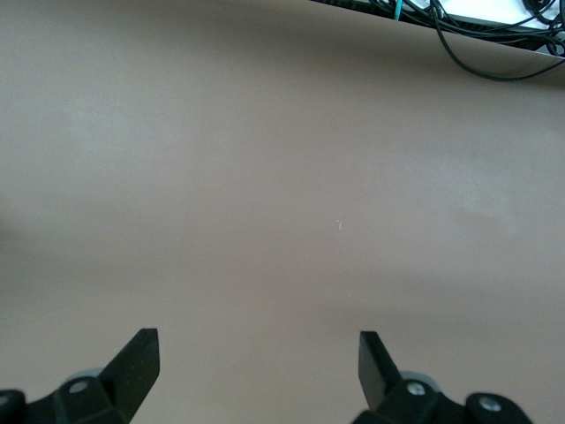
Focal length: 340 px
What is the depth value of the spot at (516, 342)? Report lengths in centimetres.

61.5 centimetres.

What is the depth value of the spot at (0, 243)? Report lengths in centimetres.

55.5 centimetres.

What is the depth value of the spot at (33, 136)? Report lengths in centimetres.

54.7 centimetres.

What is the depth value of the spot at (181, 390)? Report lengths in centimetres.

58.6 centimetres.

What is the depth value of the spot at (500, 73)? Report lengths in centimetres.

58.1 centimetres.

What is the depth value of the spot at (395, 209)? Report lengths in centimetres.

58.8 centimetres.

